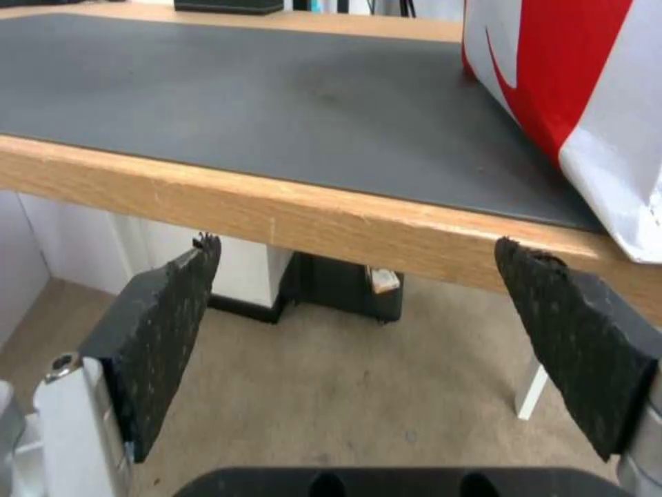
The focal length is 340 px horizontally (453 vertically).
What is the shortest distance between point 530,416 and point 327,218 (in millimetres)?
1072

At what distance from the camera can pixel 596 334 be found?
0.084 metres

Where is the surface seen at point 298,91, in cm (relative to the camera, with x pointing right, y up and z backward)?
(-3.1, 11.5, -32.2)

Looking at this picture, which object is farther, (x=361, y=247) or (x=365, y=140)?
(x=365, y=140)

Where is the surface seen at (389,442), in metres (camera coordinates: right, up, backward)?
(0.161, -0.396, -0.925)

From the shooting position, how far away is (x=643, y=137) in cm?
13.3

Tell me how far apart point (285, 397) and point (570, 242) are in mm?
949

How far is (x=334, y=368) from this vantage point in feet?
3.555

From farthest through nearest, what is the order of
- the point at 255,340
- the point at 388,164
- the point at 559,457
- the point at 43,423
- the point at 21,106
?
the point at 255,340
the point at 559,457
the point at 21,106
the point at 388,164
the point at 43,423

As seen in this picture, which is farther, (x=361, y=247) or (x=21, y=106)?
(x=21, y=106)

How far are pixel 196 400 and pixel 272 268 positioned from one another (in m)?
0.392

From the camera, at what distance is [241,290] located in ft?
4.017

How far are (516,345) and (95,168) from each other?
1.284 m

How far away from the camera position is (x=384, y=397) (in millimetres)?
1018

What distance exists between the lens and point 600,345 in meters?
0.083

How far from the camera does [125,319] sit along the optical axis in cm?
8.1

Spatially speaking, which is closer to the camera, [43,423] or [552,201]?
[43,423]

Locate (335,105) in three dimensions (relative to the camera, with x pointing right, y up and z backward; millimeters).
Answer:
(3, 96, -295)

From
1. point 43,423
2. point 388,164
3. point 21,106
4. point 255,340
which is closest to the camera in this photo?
point 43,423

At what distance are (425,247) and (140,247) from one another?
49.33 inches

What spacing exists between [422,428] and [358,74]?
82.0 centimetres

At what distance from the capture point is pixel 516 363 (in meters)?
1.124

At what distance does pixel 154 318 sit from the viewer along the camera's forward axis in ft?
0.280
